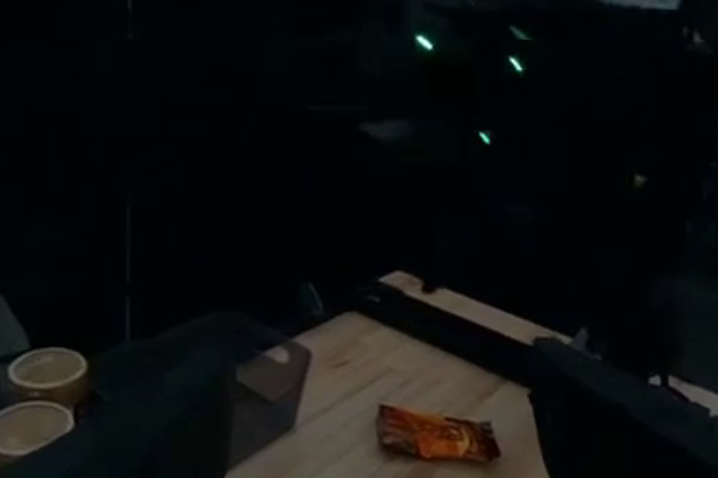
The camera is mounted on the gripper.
### Which side should I shove the lid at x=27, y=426 from, right or left, so it slides out of the frame across the closer side edge?
right

### Annotating this image, I draw a line starting at the lid and ending at the gripper. Does it head right or left?
right

